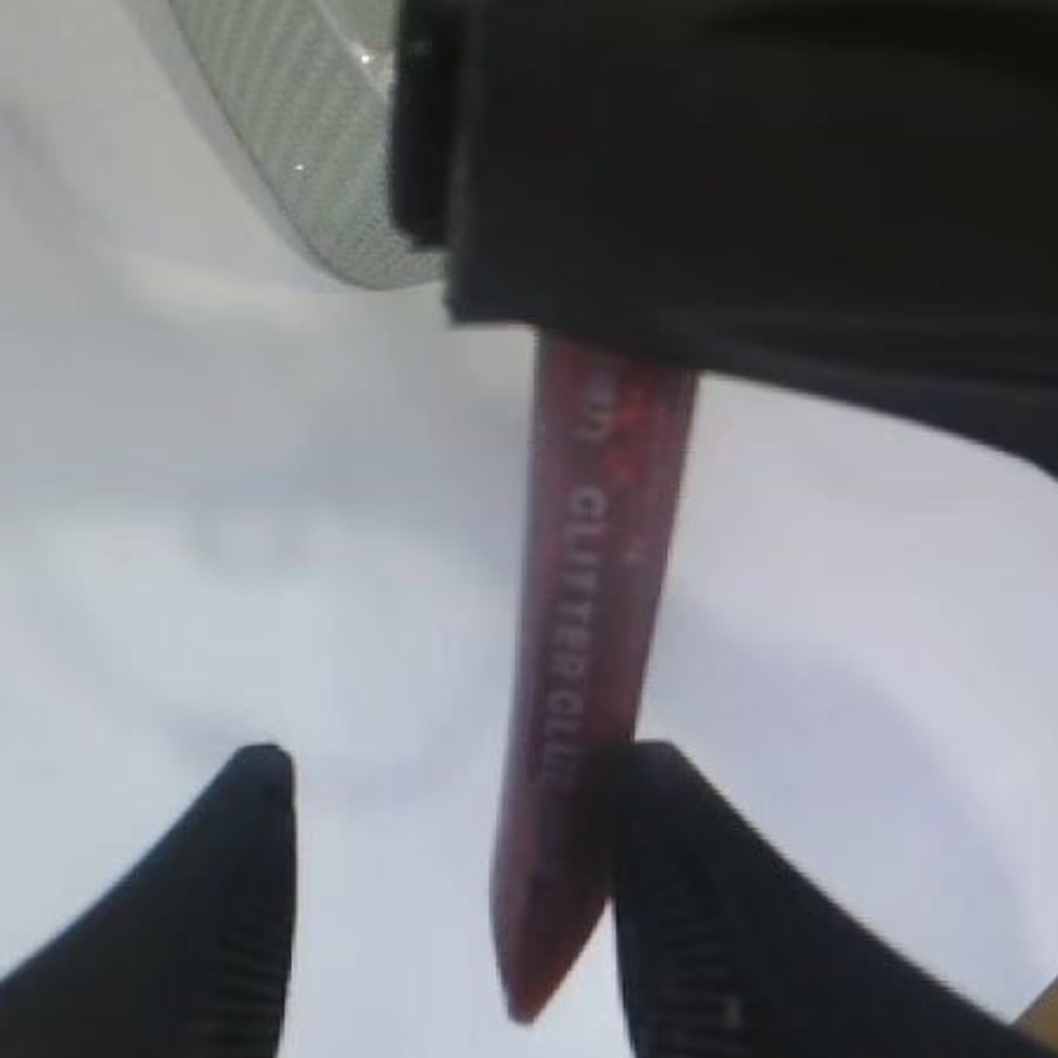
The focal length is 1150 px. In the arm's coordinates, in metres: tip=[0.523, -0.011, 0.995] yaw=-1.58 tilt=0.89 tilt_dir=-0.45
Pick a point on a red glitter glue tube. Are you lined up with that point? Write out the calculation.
Red glitter glue tube: pixel (586, 701)
Spot straight below the gripper: (26, 948)
Error right in the picture ≈ 0.007 m
Error up in the picture ≈ 0.010 m
Picture right, in the arm's axes = (cos(yaw), sin(yaw)) = (cos(-1.58), sin(-1.58)) = (-0.009, -1.000)
Picture up, in the arm's axes = (-sin(yaw), cos(yaw)) = (1.000, -0.009)
Move = error right × picture right + error up × picture up = 0.007 × (-0.009, -1.000) + 0.010 × (1.000, -0.009) = (0.010, -0.007) m
Target = tip + move = (0.523, -0.011) + (0.010, -0.007) = (0.533, -0.018) m
Length of the move = √(0.010² + (-0.007)²) = 0.012 m
Lined up (within 0.02 m)? 0.012 < 0.02, so yes
